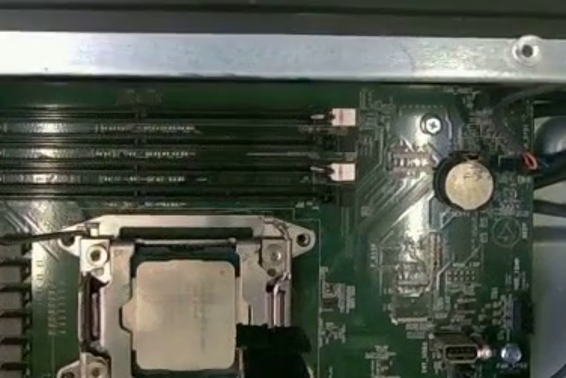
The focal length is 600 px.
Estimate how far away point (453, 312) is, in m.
0.249
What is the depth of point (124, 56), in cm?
9.2
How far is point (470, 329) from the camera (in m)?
0.249
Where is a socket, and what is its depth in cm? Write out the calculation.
Location: (188, 310)
Edge pixels: (80, 304), (289, 309)
Size in the image = √((289 - 80)² + (309 - 304)²) = 209 px
Physical size ≈ 8.4 cm
Distance from the camera = focal length · physical size / size in the image = 600 · 8.4 / 209 = 24.1 cm
